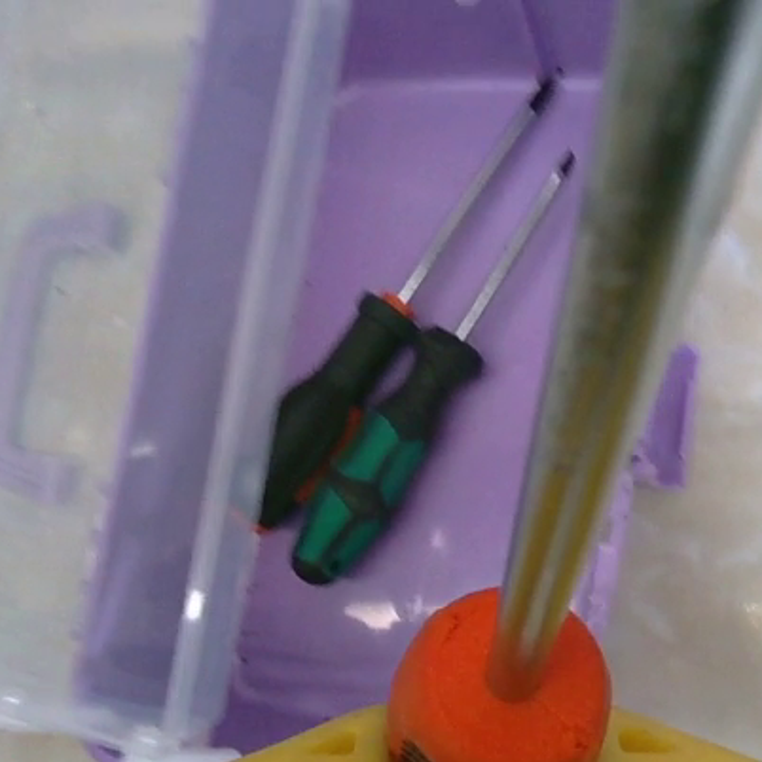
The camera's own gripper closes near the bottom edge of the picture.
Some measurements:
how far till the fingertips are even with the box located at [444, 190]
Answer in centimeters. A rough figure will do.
Estimated 24 centimeters.
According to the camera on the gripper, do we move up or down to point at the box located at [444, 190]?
I'd say up.
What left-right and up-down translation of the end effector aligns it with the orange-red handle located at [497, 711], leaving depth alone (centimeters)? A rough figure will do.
Slide 0 centimeters right and 2 centimeters up.
